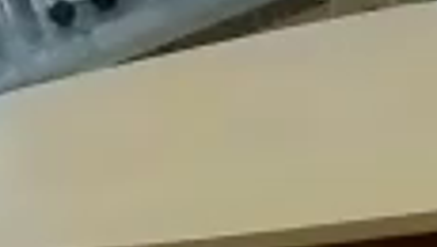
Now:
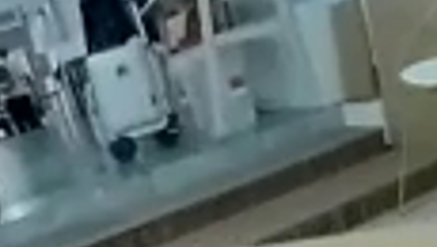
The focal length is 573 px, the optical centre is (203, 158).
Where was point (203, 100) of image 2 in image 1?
out of view
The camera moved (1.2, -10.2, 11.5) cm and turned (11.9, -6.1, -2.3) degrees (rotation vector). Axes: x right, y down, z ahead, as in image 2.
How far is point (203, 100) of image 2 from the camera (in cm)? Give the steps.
Match in image 1: out of view, so can't triangulate
Estimated depth ≈ 281.5 cm
